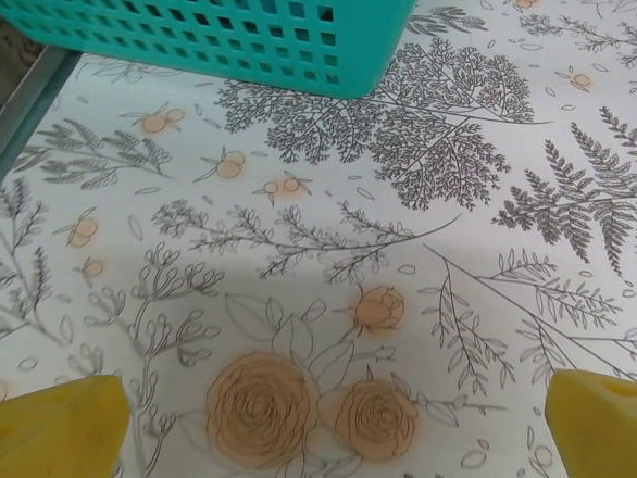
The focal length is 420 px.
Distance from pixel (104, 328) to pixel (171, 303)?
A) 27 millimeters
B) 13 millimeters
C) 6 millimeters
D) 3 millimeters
A) 27 millimeters

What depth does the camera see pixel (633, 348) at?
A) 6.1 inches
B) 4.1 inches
A) 6.1 inches

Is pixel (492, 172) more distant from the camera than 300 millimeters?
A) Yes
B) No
B) No

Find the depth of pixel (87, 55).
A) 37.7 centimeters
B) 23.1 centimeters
B) 23.1 centimeters

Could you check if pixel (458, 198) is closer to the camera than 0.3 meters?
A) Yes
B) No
A) Yes

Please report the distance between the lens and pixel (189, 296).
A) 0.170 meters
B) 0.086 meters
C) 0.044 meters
A) 0.170 meters

